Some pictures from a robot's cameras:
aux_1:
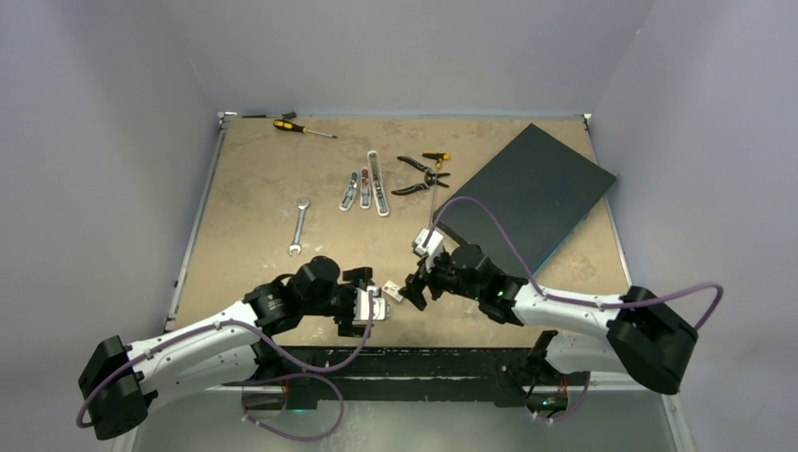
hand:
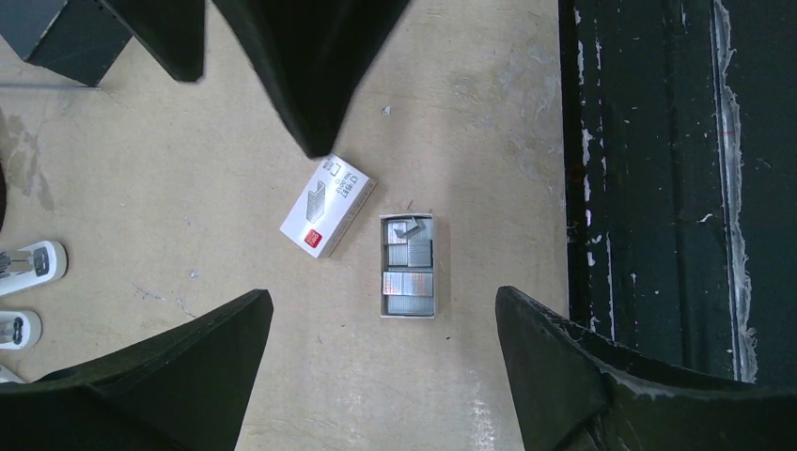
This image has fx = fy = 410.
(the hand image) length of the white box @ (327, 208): 5.4 cm
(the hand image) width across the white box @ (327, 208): 3.3 cm
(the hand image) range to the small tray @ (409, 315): 21.2 cm
